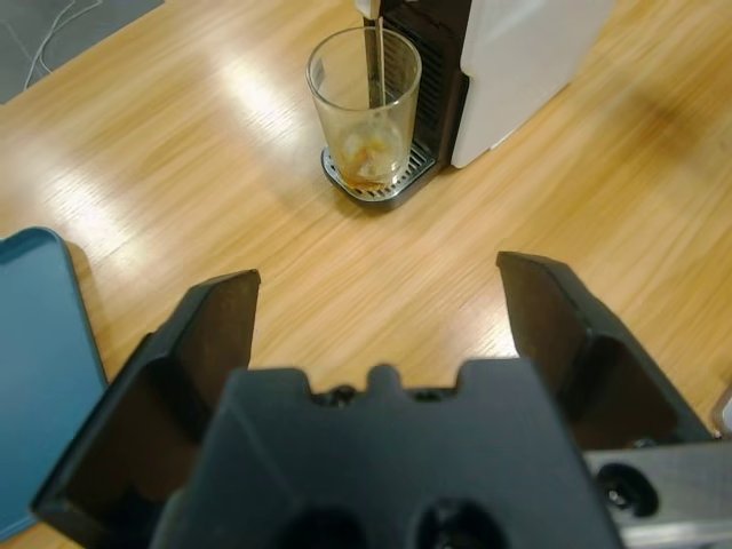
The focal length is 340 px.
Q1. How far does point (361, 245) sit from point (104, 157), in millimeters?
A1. Approximately 274 mm

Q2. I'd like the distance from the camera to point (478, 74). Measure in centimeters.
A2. Approximately 21.4 cm

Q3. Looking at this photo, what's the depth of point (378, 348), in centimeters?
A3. Approximately 26.4 cm

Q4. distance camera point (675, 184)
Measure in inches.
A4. Approximately 11.8 in

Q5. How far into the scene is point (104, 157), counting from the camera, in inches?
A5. Approximately 13.0 in

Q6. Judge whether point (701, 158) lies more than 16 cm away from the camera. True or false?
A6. True

